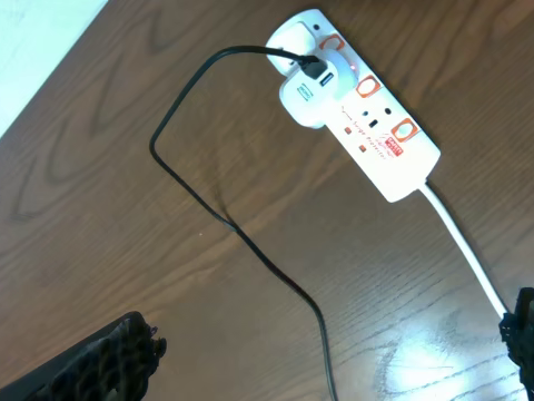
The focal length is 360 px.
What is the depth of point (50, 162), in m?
0.488
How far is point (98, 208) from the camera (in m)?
0.469
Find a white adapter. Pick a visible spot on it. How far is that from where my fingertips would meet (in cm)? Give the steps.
Where the fingertips would meet: pixel (317, 331), depth ≈ 9.5 cm
White adapter: pixel (339, 99), depth ≈ 31.7 cm
Forward = object depth - fingertip depth = 31.7 - 9.5 = 22.2 cm
Right of the fingertips ≈ 1.9 cm
Down from the fingertips ≈ -12.2 cm
Straight-line distance = √(forward² + right² + down²) = √(22.2² + 1.9² + (-12.2)²) = 25.4 cm
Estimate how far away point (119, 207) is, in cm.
45.8
